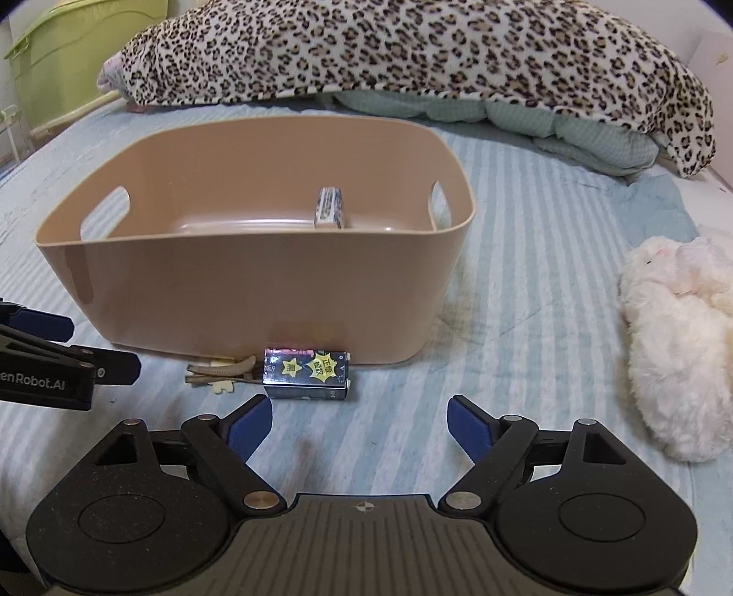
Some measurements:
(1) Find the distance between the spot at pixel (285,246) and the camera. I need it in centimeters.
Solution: Around 14.2 cm
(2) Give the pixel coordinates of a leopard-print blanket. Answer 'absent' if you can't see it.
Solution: (412,51)
